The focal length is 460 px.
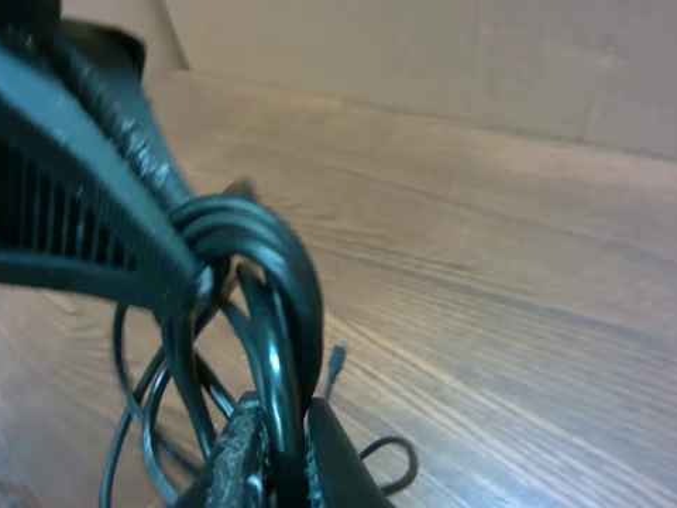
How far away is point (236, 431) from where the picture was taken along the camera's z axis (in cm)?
7.4

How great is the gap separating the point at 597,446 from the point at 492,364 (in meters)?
0.095

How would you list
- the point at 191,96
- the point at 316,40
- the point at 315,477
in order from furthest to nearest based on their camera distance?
1. the point at 191,96
2. the point at 316,40
3. the point at 315,477

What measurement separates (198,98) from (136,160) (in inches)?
34.88

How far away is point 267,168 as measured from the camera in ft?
2.268

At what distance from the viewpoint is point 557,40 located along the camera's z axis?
1.816ft

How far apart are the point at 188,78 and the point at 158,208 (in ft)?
3.324

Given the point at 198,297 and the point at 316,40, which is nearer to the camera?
the point at 198,297

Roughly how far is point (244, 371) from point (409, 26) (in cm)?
51.5

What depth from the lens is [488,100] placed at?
25.54 inches

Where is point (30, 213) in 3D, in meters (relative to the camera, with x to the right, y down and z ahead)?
(-0.077, -0.010, 0.108)

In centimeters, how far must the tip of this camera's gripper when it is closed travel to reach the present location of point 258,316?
2.3

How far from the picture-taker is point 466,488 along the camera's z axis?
355 mm

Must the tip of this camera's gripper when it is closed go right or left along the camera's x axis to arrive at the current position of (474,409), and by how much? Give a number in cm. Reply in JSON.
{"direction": "right", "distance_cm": 12.2}

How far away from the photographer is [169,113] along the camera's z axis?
0.885 m

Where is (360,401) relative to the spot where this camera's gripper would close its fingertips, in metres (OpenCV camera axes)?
(0.027, 0.098, 0.320)

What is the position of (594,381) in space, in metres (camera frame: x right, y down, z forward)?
(0.211, 0.106, 0.397)

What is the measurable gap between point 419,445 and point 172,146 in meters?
0.650

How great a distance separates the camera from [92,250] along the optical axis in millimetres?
105

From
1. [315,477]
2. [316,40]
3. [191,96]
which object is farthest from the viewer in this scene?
[191,96]

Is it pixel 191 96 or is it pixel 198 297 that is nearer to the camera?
pixel 198 297

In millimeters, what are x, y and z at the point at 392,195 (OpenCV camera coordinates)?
(68, -76, 601)

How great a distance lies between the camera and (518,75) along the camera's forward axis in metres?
0.605

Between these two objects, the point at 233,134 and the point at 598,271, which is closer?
the point at 598,271

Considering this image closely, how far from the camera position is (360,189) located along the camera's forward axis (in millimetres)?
619

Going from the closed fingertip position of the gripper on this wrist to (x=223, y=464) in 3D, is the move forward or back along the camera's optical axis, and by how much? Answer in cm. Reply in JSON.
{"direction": "back", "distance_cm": 3.1}

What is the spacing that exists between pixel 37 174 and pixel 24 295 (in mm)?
603
